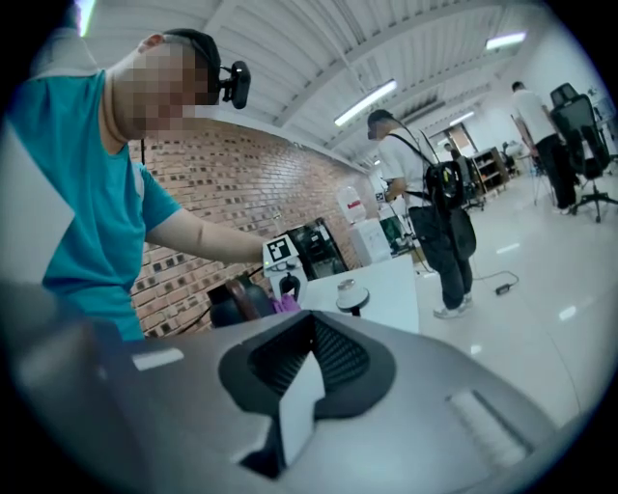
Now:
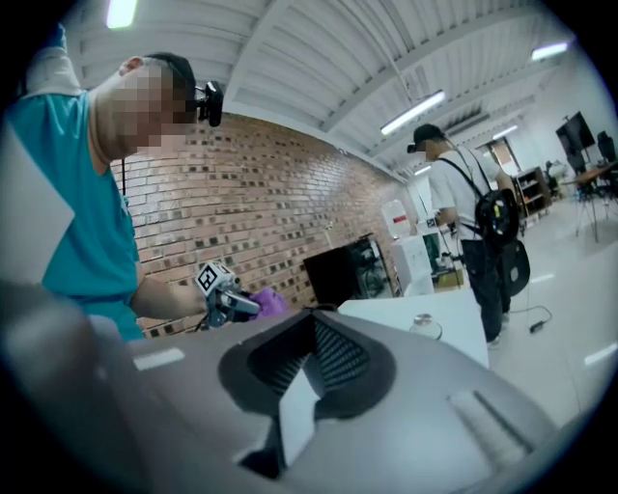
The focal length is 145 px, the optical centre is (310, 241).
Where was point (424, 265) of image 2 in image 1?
[382, 246]
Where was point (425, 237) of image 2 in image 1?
[384, 221]
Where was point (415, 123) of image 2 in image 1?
[369, 113]
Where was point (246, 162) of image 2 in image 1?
[194, 162]
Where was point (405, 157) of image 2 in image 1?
[363, 148]
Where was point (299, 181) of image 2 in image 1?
[250, 176]
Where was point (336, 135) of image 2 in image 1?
[290, 129]
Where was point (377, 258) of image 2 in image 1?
[326, 240]
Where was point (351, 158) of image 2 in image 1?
[307, 151]
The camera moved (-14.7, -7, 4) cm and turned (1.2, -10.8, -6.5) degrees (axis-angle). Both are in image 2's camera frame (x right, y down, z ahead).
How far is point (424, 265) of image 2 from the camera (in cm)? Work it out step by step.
Same point in image 1: (382, 246)
Lens distortion: too large to triangulate
Depth by eye ≈ 135.1 cm
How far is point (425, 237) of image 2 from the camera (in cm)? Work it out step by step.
Same point in image 1: (384, 221)
Lens distortion: too large to triangulate
Depth by eye ≈ 237.5 cm
